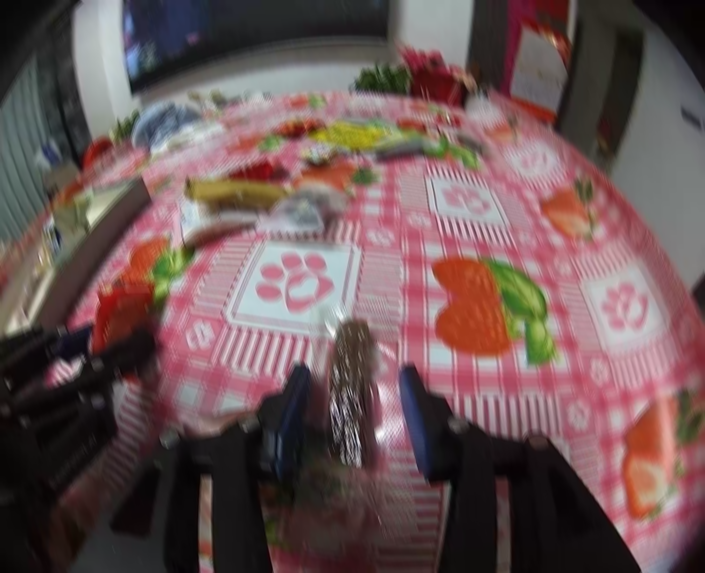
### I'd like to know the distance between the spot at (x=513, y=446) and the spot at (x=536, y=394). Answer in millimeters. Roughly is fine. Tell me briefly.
roughly 73 millimetres

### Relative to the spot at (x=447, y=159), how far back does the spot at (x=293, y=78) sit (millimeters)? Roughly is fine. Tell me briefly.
900 millimetres.

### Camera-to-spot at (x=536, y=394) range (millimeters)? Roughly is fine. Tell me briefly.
I'd say 118 millimetres.

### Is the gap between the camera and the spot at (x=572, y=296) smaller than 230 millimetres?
yep

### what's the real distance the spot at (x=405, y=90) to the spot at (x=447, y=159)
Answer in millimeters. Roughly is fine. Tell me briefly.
approx 1165 millimetres

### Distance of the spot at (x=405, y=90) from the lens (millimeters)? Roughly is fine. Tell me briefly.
Roughly 1037 millimetres from the viewpoint.

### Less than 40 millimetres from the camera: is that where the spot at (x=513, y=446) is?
nope

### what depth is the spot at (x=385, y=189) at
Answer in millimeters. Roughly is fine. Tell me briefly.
I'd estimate 229 millimetres.

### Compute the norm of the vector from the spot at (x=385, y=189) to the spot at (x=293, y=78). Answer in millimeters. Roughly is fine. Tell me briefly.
My estimate is 1601 millimetres.

